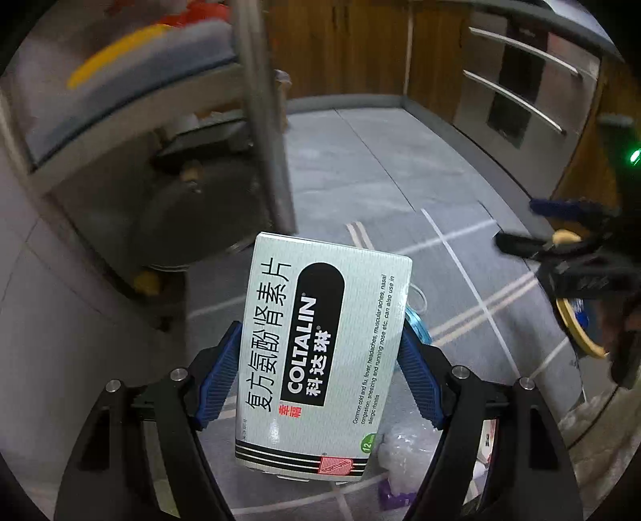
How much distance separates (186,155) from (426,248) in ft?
2.00

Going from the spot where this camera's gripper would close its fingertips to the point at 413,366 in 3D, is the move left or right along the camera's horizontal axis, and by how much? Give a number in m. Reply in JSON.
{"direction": "right", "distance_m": 0.039}

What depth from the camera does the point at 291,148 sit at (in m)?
0.96

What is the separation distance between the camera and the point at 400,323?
0.10m

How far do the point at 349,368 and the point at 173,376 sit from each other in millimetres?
71

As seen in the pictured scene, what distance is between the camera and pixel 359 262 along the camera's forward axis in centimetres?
10.6

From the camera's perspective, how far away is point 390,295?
104 millimetres

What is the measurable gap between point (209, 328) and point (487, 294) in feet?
1.20

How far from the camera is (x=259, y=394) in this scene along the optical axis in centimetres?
9.8

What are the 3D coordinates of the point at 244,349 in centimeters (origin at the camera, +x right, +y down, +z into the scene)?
(-3.2, 3.8, 10.0)

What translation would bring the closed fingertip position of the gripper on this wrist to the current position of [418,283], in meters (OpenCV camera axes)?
(0.130, -0.009, 0.168)

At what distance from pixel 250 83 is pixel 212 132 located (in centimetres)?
51.4

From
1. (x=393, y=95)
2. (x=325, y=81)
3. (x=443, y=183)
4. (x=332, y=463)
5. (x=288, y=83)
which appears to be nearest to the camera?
(x=332, y=463)

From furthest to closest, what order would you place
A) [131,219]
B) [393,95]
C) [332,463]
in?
[393,95]
[131,219]
[332,463]

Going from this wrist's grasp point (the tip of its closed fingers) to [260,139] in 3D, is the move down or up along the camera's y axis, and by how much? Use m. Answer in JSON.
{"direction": "up", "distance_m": 0.164}

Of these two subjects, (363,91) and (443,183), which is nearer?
(443,183)

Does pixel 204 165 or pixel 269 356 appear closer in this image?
pixel 269 356

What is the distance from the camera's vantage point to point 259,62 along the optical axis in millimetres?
165

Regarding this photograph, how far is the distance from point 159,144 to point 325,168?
604 millimetres

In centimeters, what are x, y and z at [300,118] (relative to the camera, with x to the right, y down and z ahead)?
(-9.2, -77.0, 115.7)

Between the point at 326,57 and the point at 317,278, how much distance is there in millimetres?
1364

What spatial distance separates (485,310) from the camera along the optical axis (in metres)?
0.27

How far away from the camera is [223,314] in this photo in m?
0.28

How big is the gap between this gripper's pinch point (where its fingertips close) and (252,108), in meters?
0.21

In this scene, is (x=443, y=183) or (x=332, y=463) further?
(x=443, y=183)

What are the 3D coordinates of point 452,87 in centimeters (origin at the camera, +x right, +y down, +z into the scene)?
(61.4, -80.2, 78.4)

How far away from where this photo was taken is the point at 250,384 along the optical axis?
0.10m
